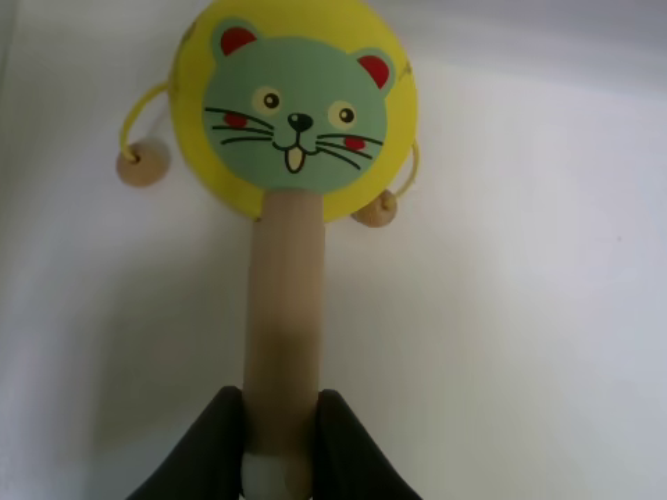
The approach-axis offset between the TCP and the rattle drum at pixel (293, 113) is 24 mm.
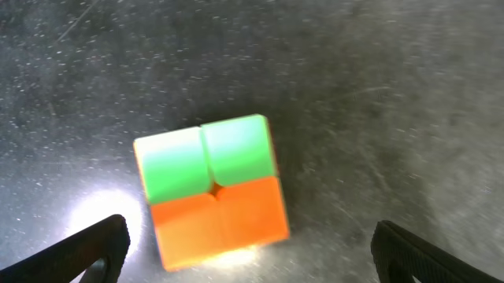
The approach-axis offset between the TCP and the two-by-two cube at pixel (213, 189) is 5 mm.
